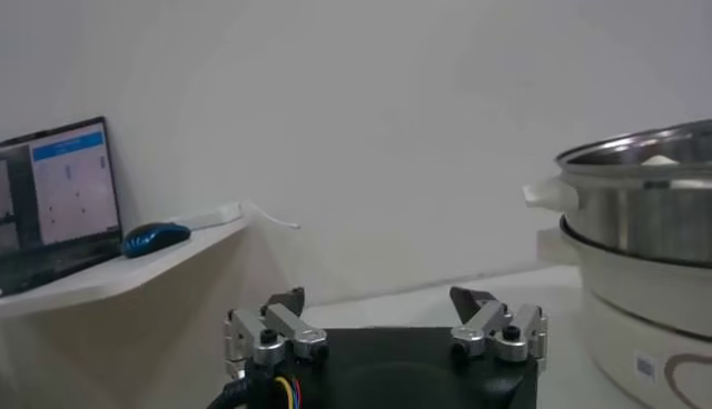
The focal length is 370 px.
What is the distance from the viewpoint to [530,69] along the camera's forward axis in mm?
609

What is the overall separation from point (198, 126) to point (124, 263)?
322 millimetres

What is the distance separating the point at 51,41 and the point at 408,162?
0.729 m

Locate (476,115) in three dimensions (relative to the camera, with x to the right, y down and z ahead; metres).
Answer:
(0.203, -0.161, 0.633)

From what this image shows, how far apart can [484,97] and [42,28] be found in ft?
2.774

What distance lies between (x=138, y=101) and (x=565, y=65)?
777mm

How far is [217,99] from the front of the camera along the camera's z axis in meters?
0.682

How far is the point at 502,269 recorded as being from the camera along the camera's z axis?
673mm

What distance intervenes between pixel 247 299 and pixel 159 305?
0.200m

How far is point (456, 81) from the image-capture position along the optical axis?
0.627m

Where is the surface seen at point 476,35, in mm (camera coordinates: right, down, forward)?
(197, -290, 610)

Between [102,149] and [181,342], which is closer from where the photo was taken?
[102,149]

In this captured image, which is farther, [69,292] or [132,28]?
[132,28]

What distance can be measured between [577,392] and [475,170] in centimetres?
38.3

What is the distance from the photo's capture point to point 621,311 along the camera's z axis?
0.317m

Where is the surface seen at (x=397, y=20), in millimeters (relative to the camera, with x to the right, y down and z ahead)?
(65, -320, 622)

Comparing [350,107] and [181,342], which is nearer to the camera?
[350,107]

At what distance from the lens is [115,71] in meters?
0.696

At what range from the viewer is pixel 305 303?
0.738 m

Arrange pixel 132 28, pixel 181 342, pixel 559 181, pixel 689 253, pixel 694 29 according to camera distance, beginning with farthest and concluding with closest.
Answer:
1. pixel 181 342
2. pixel 132 28
3. pixel 694 29
4. pixel 559 181
5. pixel 689 253

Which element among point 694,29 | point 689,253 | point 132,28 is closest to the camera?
point 689,253

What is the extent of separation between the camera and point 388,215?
0.683 m

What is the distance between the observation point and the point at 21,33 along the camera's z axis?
70.8cm
